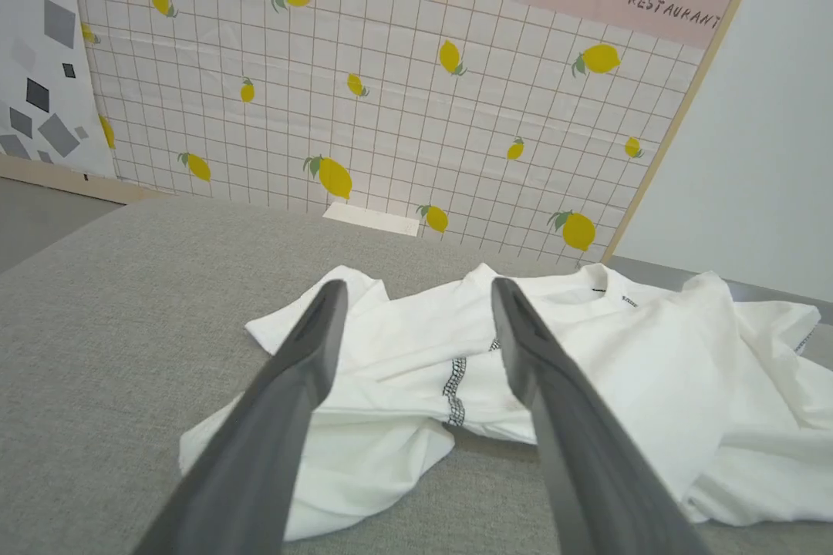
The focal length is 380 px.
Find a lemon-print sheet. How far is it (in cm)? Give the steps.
Location: (469, 116)
Edge pixels: (87, 48), (654, 156)
Apparent size = sqrt((654 - 87)**2 + (156 - 48)**2) = 577 px
Physical size ~ 124.5 cm
Distance from the camera = focal length * physical size / apparent size = 380 * 124.5 / 577 = 82.0 cm
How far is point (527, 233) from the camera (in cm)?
91.4
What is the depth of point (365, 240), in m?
0.387
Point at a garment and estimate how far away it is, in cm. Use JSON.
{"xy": [767, 438], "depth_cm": 22.1}
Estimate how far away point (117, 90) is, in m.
0.852
